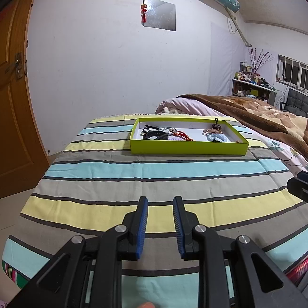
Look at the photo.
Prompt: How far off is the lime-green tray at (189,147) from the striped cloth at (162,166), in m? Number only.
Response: 0.073

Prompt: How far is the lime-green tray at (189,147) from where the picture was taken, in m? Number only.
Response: 0.302

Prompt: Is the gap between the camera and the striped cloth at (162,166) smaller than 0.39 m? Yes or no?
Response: yes

